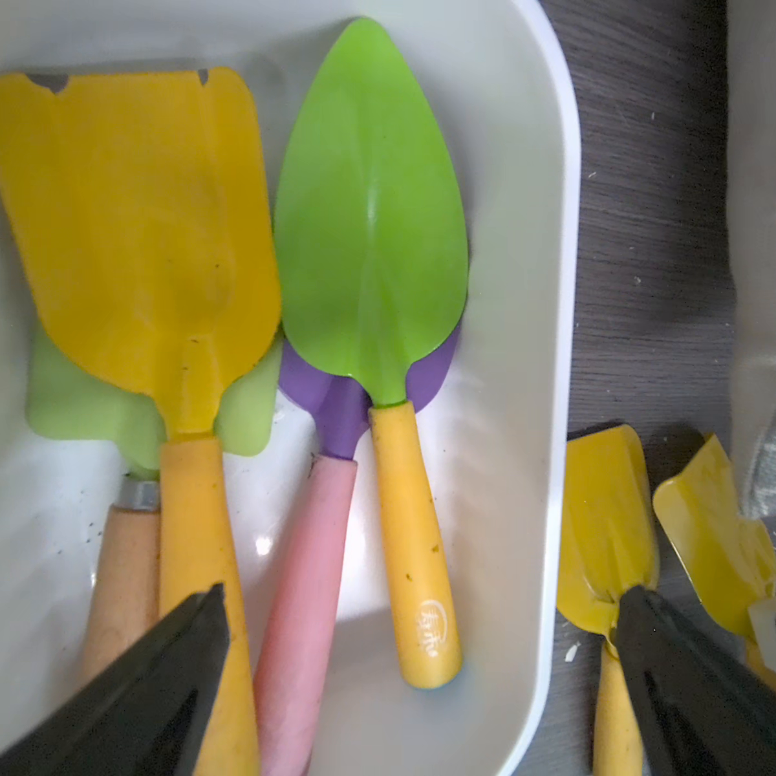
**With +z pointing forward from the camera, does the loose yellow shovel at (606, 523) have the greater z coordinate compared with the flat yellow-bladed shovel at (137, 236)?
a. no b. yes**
b

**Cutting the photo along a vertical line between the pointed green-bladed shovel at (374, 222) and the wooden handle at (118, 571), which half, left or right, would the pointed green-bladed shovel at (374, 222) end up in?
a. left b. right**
b

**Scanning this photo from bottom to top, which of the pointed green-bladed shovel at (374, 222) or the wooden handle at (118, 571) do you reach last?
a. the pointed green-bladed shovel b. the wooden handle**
a

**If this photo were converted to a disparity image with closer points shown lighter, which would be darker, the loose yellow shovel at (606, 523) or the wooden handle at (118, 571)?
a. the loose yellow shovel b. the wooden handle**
a

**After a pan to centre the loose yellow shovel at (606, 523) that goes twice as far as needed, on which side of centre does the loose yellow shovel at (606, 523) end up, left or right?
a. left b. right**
a

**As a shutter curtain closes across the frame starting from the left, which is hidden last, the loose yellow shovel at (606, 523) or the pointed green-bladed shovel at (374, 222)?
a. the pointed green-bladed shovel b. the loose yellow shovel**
b

